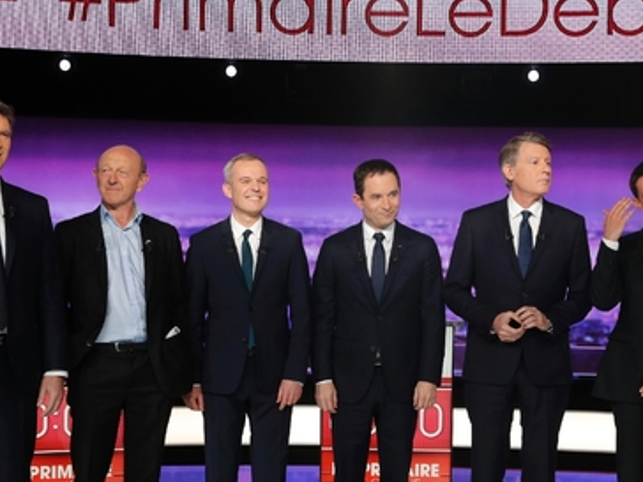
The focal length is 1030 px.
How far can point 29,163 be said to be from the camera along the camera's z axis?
849 centimetres

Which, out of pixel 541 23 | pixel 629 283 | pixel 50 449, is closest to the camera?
pixel 629 283

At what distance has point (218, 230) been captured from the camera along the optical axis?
467 centimetres

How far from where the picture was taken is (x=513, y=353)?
176 inches

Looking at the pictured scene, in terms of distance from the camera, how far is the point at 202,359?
4.65 m

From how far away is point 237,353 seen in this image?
454cm

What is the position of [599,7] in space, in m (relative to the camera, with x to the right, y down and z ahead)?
(1.92, -1.61, 7.03)

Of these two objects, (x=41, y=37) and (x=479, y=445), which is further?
(x=41, y=37)

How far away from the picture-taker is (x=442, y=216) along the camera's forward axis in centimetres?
853

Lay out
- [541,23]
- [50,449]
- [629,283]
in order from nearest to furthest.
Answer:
[629,283]
[50,449]
[541,23]

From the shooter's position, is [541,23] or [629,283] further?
[541,23]

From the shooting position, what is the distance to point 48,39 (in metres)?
7.21

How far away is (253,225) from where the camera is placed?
4663 mm

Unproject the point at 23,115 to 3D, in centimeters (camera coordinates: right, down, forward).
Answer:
(-231, -97, 820)

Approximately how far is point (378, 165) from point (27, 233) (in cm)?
153

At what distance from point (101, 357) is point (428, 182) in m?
4.55

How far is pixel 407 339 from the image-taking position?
463cm

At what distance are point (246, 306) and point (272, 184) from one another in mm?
4119

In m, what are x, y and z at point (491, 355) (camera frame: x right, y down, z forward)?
(0.76, 0.51, 4.51)

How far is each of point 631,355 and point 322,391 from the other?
1.39m

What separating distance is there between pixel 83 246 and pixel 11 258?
0.44 meters

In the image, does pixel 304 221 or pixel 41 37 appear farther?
pixel 304 221

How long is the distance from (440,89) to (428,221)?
1152mm
